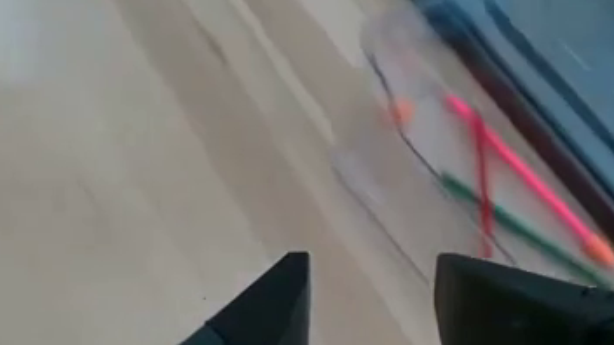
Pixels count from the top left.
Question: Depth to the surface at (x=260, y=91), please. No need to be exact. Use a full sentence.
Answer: In this image, the depth of the surface at (x=260, y=91) is roughly 41 centimeters.

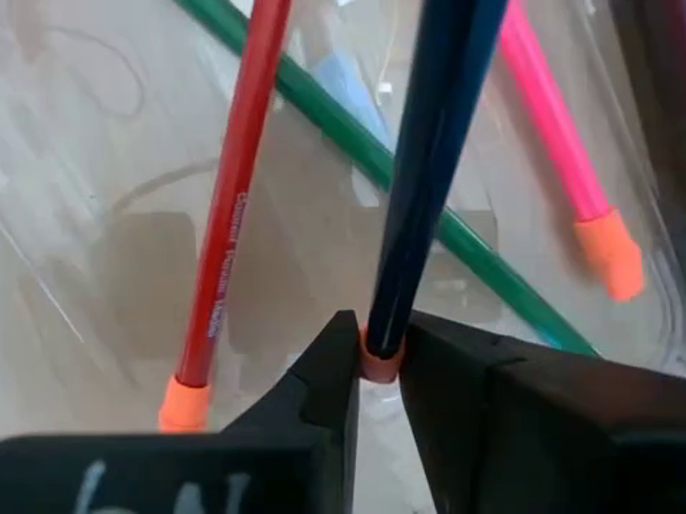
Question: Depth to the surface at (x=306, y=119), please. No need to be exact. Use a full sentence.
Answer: In this image, the depth of the surface at (x=306, y=119) is roughly 11 centimeters.

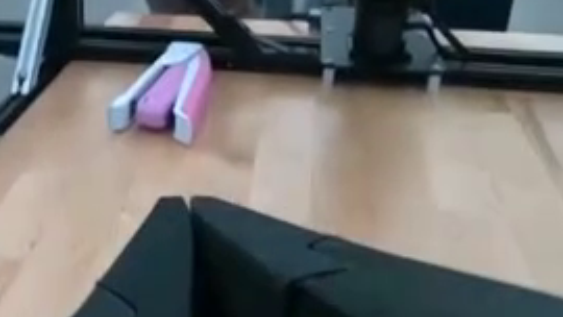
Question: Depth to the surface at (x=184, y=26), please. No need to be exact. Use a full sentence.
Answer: In this image, the depth of the surface at (x=184, y=26) is roughly 86 centimeters.

